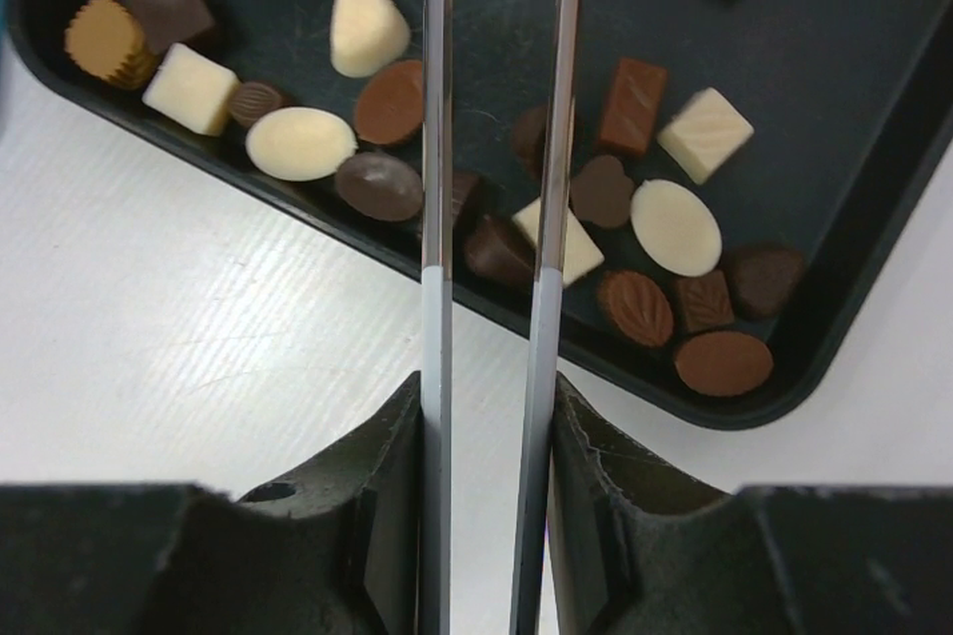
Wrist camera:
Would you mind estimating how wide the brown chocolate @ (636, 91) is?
roughly 2 centimetres
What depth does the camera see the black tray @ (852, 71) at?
roughly 23 centimetres
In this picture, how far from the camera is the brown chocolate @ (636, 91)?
roughly 22 centimetres
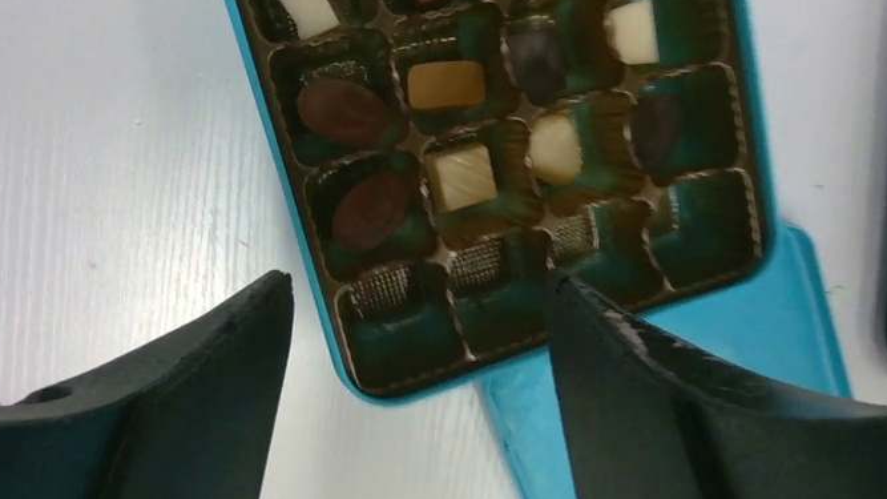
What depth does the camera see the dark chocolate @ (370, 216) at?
roughly 24 centimetres
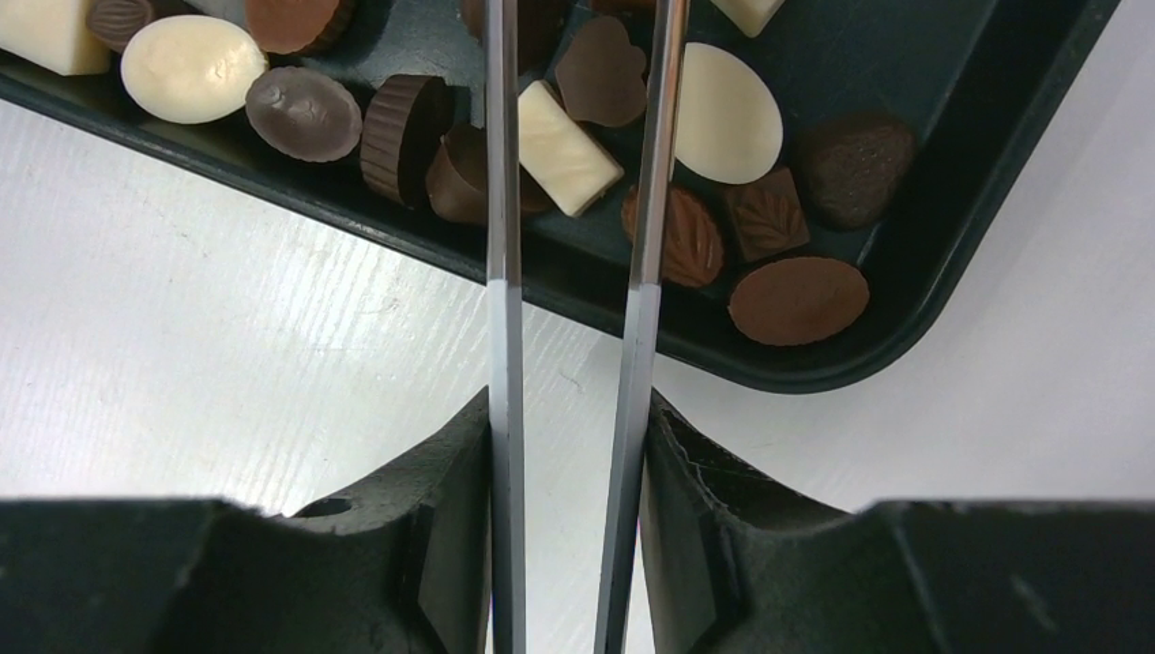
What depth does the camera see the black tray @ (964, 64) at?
roughly 15 centimetres
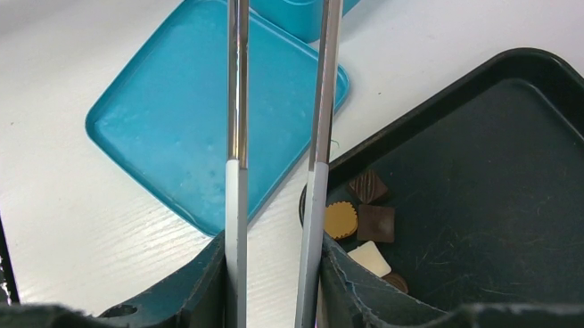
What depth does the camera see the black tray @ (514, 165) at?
roughly 30 centimetres
